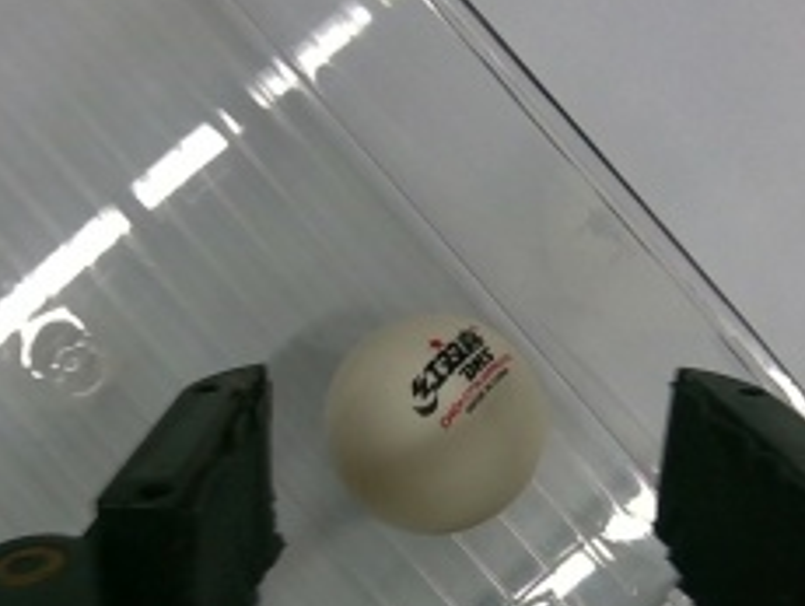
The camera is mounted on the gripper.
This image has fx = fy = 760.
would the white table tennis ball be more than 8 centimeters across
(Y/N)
N
